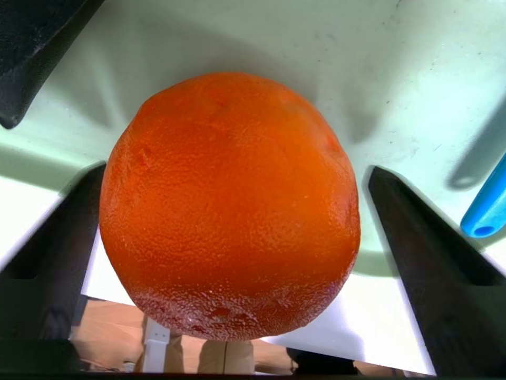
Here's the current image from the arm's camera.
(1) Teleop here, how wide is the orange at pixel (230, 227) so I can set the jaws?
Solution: 59 mm
